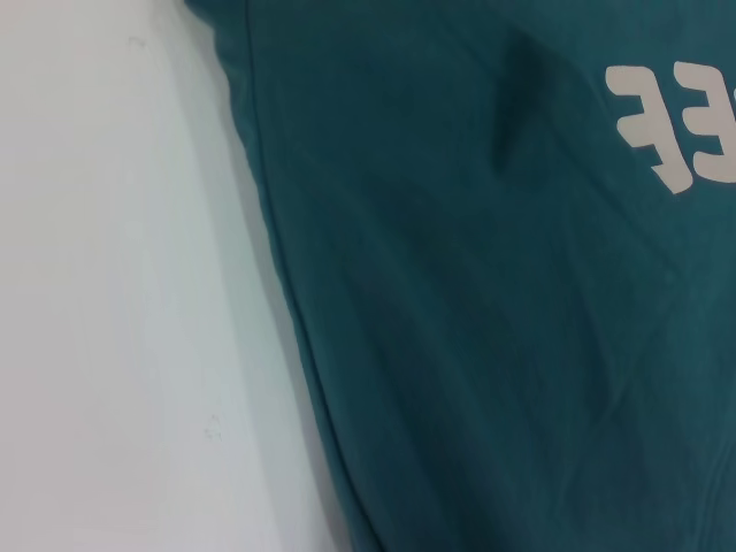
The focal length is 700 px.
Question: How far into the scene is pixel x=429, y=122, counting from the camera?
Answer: Approx. 23.4 cm

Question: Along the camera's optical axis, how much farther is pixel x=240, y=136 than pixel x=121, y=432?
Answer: Approx. 3.1 cm

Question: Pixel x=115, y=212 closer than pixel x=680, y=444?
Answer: Yes

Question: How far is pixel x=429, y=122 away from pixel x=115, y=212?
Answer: Approx. 10.5 cm

